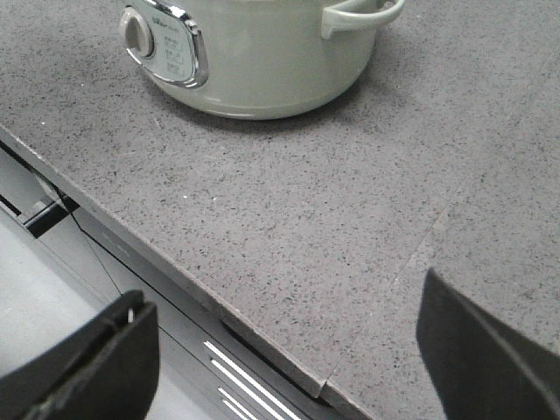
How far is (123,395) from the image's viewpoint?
0.095 metres

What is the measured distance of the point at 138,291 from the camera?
11.3 cm

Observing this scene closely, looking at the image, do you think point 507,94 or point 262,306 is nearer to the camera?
point 262,306

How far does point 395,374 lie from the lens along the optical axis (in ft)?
0.937

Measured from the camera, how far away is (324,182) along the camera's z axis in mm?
379

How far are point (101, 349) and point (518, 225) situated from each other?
0.362 m

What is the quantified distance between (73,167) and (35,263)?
3.446 feet

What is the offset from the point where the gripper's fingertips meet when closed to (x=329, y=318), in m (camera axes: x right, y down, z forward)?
(0.034, 0.052, 0.189)

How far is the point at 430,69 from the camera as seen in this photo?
480 mm

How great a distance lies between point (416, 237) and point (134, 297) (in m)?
0.284

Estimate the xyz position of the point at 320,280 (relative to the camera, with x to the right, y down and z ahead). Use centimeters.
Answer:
(3.3, 6.0, 32.3)

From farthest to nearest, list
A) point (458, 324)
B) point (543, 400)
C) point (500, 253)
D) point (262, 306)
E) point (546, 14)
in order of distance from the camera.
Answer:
point (546, 14), point (500, 253), point (262, 306), point (458, 324), point (543, 400)

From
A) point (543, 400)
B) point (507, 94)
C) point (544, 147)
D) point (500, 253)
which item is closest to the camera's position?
point (543, 400)

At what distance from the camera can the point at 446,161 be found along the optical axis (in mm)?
400

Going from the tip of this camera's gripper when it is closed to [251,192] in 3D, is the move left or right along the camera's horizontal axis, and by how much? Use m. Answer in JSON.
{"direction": "left", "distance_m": 0.025}

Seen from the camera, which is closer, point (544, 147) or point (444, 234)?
point (444, 234)

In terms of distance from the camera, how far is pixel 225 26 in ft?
1.038

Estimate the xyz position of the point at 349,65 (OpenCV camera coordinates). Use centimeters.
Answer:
(6.5, -12.1, 38.8)

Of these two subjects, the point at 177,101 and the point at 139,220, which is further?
the point at 177,101

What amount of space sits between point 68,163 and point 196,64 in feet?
0.473

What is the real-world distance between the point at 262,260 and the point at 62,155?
0.204 meters

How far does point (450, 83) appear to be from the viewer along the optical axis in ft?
1.532

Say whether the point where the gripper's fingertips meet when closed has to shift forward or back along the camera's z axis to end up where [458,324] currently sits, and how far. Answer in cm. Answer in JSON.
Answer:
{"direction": "back", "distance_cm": 2.5}

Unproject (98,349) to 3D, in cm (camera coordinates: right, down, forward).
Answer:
(-3.5, 2.9, 8.5)

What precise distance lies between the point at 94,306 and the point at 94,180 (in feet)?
3.107

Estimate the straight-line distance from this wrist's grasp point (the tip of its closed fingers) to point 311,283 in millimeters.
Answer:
208

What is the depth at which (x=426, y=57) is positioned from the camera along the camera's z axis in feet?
1.617
